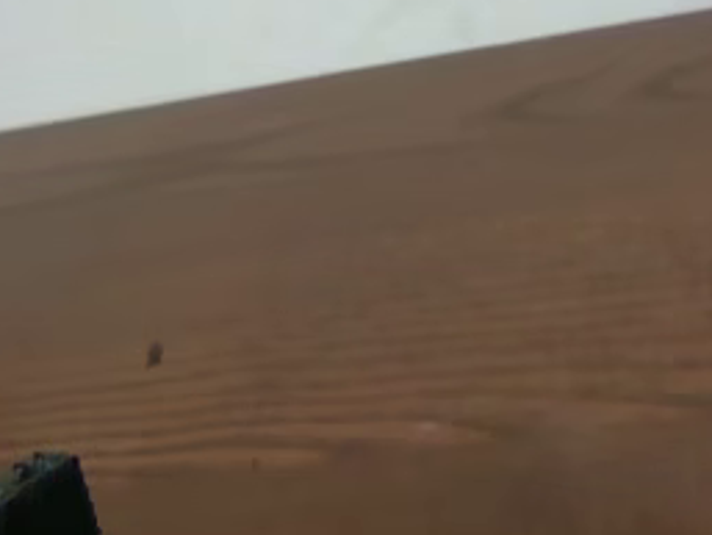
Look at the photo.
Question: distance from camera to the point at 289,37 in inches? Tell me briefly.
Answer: Approximately 24.4 inches.

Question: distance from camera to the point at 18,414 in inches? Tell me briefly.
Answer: Approximately 16.7 inches.

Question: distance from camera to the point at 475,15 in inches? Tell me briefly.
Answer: Approximately 23.1 inches.

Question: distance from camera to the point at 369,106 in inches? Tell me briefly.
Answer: Approximately 22.7 inches.

